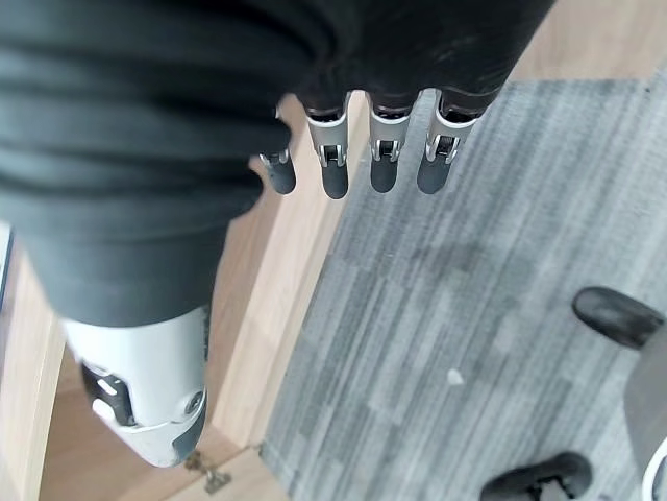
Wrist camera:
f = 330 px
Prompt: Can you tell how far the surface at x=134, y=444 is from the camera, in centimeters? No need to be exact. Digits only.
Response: 6

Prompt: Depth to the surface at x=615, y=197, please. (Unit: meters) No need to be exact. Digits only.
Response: 0.48

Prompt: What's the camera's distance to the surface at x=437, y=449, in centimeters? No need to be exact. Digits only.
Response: 59

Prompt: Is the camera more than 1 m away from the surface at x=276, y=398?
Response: no

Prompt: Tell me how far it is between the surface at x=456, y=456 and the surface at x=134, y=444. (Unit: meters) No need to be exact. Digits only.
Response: 0.65

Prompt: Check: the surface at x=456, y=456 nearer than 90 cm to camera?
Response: yes

